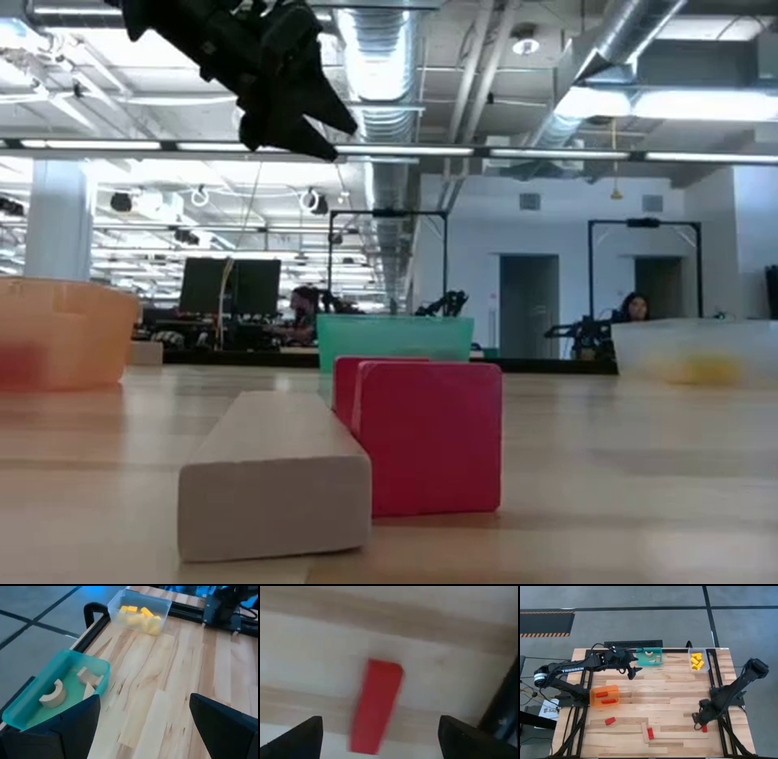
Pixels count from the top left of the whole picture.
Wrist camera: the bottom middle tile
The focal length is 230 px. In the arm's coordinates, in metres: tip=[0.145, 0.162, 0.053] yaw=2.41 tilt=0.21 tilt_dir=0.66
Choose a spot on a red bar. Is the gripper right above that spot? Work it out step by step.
Red bar: at (376, 706)
Spot straight below the gripper: (378, 669)
Error right in the picture ≈ 0.000 m
Error up in the picture ≈ -0.030 m
Picture right, in the arm's axes = (cos(yaw), sin(yaw)) = (cos(2.41), sin(2.41)) = (-0.744, 0.668)
Picture up, in the arm's axes = (-sin(yaw), cos(yaw)) = (-0.668, -0.744)
Move = error right * picture right + error up * picture up = 0.000 * (-0.744, 0.668) + (-0.030) * (-0.668, -0.744) = (0.020, 0.022) m
New position = tip + move = (0.145, 0.162) + (0.020, 0.022) = (0.165, 0.184) m
Length of the move = sqrt(0.020^2 + 0.022^2) = 0.030 m
Lined up (within 0.02 m)? 0.030 >= 0.02, so no
